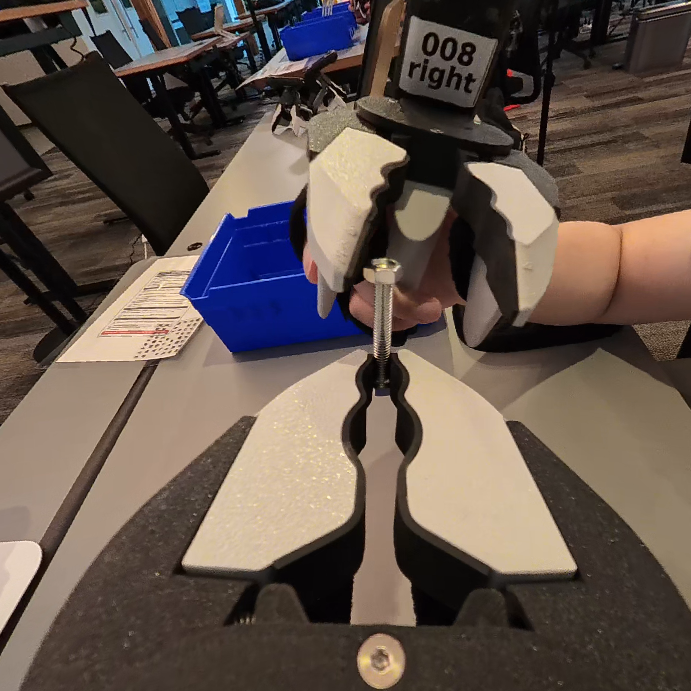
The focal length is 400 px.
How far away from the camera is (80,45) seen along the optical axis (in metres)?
5.116

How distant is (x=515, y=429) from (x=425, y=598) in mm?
238

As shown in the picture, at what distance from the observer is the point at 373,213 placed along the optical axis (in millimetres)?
113

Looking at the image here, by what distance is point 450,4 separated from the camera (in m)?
0.173

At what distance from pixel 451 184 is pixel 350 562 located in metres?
0.165

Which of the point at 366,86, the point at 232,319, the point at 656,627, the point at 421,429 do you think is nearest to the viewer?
the point at 656,627

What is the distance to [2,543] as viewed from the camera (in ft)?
1.295

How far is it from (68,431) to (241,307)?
251 mm

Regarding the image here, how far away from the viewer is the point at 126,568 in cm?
6.4

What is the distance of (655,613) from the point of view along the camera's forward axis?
0.167 feet

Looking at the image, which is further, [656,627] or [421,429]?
[421,429]

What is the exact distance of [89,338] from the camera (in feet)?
2.132

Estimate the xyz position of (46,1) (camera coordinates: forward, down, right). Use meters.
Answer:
(2.374, -1.724, -1.486)

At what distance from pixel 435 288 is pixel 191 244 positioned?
0.824 metres

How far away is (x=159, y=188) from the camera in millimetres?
1256

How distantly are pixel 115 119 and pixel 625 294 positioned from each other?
1.352 m

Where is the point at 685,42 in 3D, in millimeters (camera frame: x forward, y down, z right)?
(3079, -2347, 2664)

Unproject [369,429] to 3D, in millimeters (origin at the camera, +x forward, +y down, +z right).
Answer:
(393, 85, 26)

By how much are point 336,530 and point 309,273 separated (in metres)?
0.121

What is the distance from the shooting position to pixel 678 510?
26.5cm

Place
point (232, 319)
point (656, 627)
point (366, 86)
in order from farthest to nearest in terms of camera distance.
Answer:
1. point (366, 86)
2. point (232, 319)
3. point (656, 627)

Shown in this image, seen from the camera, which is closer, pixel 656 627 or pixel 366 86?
pixel 656 627
